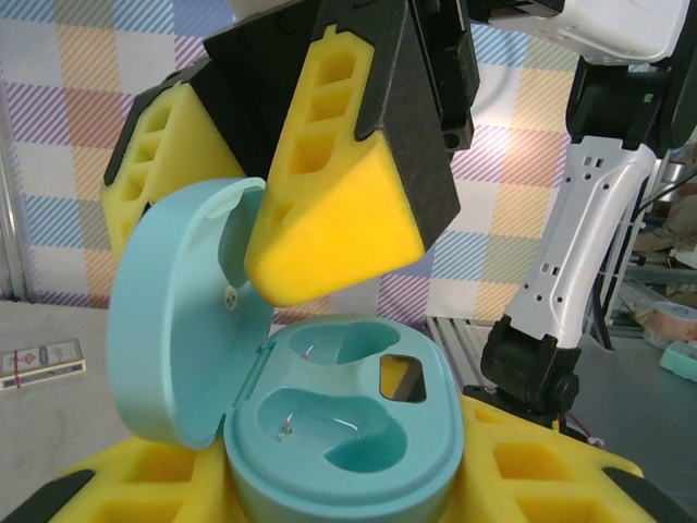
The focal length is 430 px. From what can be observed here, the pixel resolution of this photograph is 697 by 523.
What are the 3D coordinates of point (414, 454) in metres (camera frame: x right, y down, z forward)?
(0.010, 0.027, 0.060)

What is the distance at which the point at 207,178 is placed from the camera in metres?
0.129

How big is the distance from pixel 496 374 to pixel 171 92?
403 millimetres

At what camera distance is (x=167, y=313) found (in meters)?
0.060

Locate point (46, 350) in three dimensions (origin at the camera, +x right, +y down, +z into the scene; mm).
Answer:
(-382, 113, 546)

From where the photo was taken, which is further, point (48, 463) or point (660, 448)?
point (660, 448)

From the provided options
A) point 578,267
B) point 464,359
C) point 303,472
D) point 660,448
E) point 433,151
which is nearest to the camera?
point 303,472

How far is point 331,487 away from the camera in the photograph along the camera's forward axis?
0.182 feet

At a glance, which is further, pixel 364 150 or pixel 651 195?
pixel 651 195

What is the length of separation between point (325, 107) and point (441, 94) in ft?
0.183

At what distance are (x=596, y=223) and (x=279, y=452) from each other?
15.82 inches

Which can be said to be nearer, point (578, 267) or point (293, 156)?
point (293, 156)

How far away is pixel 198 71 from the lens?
130 mm

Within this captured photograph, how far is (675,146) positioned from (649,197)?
1.220 ft

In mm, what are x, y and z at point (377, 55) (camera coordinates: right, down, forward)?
(7, -44, 90)

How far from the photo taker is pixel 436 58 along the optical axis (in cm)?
12.7

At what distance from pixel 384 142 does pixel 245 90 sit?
0.083 m

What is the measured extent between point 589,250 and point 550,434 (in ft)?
1.211

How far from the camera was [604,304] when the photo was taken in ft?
2.406

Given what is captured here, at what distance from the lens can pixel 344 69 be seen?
0.099 m

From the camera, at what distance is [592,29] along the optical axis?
27.3 cm

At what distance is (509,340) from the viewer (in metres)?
0.425

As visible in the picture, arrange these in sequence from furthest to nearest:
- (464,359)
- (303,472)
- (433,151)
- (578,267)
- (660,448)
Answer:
1. (464,359)
2. (660,448)
3. (578,267)
4. (433,151)
5. (303,472)
